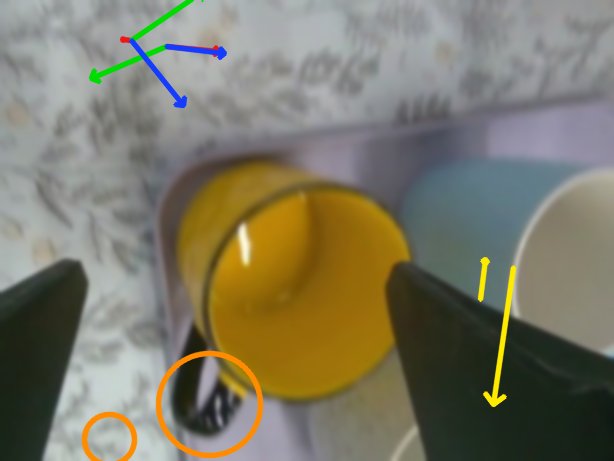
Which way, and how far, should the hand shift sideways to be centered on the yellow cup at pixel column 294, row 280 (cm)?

2.8 centimetres to the right

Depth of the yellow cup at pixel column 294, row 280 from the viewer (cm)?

approx. 28.7 centimetres

